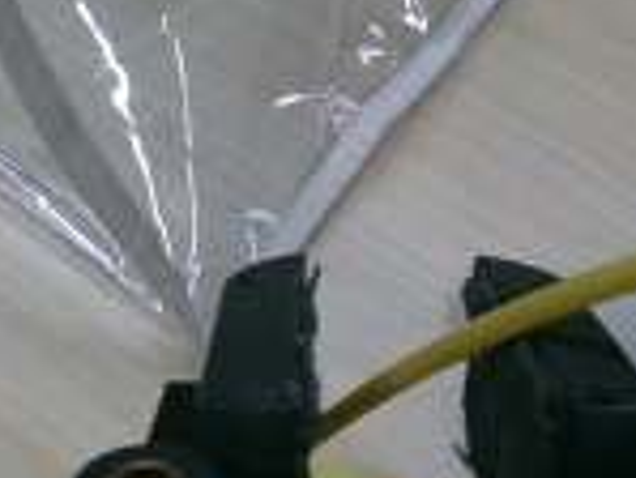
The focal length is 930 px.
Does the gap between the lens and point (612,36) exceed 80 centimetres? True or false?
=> False
